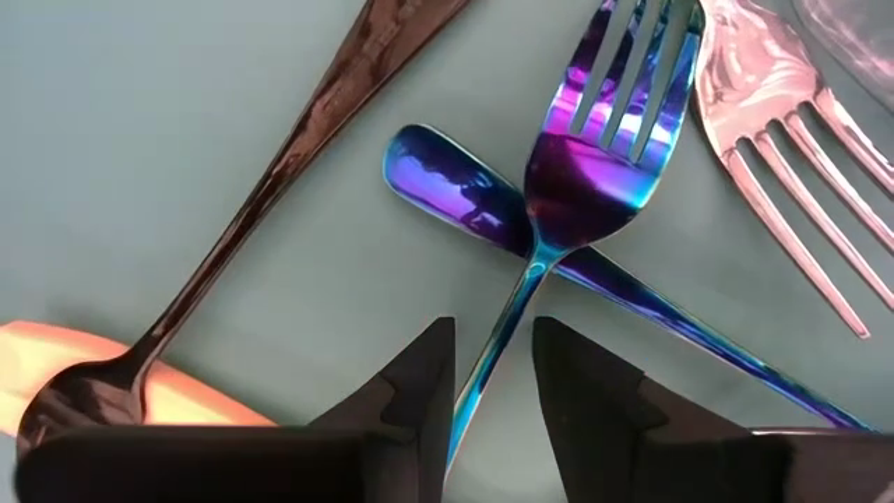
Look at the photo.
Which way is the iridescent fork at (580, 190), left or right of the gripper jaws?
[a] right
[b] left
Answer: [a]
Is the pale silver fork at (760, 87) left or right of the gripper, and by how much?
[a] left 50 mm
[b] right 50 mm
Answer: [b]
Tell me the sideways distance I'd have to cover to line up with the dark spoon at (266, 196).
[a] left 54 mm
[b] right 54 mm
Answer: [a]
From fingertips to the iridescent spoon at (461, 189), what's the distance?
[a] 37 mm
[b] 71 mm
Answer: [a]
how far is the orange handle at (45, 361) off the gripper centerline, left or right?
[a] left 114 mm
[b] right 114 mm
Answer: [a]
How far to go forward till I'm level with the dark spoon at (266, 196)?
Answer: 7 mm
End effector frame, image vertical: up or down toward the dark spoon at (266, 196)?
[a] down
[b] up
Answer: [b]
